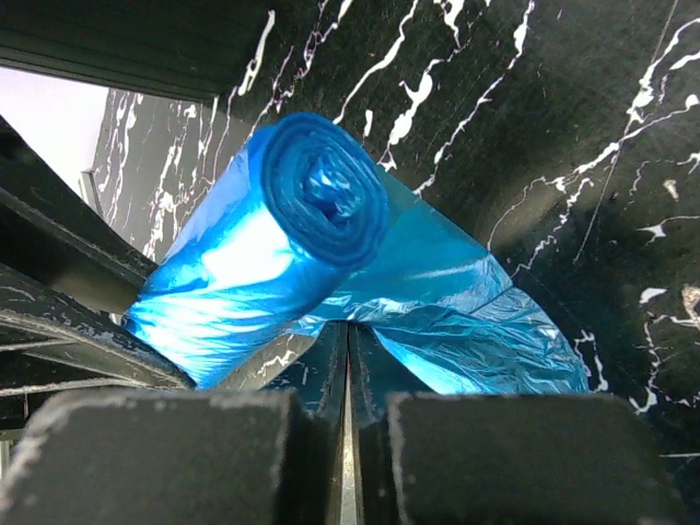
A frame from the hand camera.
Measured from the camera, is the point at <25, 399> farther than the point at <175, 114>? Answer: No
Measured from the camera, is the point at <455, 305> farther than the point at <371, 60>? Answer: No
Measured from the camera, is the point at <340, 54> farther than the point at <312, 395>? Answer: Yes
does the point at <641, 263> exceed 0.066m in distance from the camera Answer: Yes
